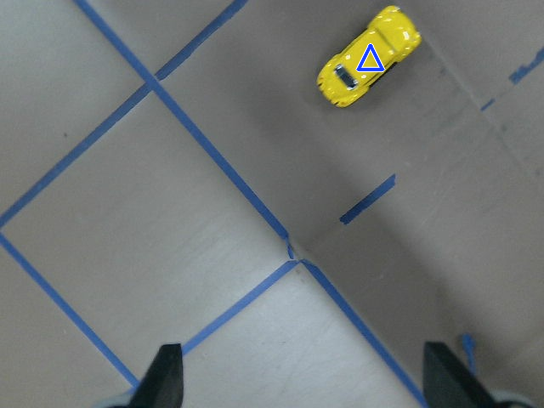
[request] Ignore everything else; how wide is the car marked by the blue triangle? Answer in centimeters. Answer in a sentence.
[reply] The physical width of the car marked by the blue triangle comes out to 4.4 centimeters.
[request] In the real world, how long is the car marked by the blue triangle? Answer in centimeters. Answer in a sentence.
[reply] A ruler laid along the car marked by the blue triangle would read about 10.6 centimeters.
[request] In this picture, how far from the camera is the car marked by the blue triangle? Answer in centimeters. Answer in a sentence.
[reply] The distance from the camera to the car marked by the blue triangle comes out to 37.8 centimeters.
